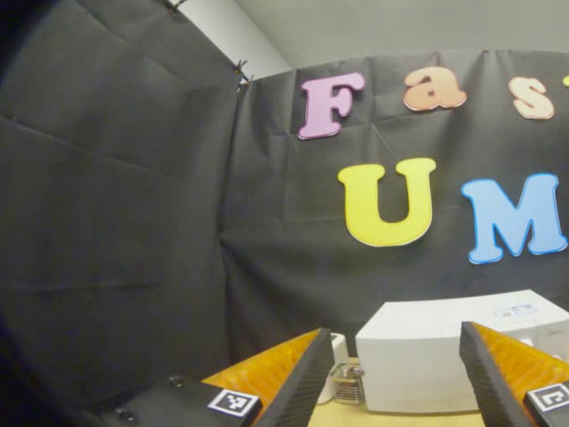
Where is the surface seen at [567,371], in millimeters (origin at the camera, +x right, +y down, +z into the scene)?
(91, 71, 46)

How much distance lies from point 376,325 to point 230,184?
36.19 inches

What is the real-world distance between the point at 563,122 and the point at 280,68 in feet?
9.254

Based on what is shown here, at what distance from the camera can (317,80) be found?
4.200 ft

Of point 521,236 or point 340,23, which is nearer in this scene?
point 521,236

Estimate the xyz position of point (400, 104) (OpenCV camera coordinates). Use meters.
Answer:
(0.459, -0.530, 1.029)

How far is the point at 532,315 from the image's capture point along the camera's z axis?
35.6 cm

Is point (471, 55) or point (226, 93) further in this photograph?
point (226, 93)

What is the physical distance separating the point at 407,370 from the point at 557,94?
53.38 inches

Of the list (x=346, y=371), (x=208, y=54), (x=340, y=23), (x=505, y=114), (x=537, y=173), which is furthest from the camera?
(x=340, y=23)

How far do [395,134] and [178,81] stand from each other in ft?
3.223

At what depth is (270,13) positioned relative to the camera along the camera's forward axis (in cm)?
221.2

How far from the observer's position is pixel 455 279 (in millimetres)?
775

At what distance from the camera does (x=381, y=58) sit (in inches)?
45.78

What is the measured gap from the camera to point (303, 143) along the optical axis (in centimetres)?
118.5

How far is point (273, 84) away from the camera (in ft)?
4.606

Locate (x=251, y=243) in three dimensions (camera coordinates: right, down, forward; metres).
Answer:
(-0.139, 0.133, 1.126)

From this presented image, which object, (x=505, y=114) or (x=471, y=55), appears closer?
(x=505, y=114)

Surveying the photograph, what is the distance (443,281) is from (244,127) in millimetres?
1168

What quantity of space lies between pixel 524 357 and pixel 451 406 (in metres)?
0.572

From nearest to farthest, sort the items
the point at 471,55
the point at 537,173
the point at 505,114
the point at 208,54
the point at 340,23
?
the point at 537,173, the point at 505,114, the point at 471,55, the point at 208,54, the point at 340,23

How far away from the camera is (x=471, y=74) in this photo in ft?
2.942

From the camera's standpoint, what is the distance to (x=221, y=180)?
1248 mm
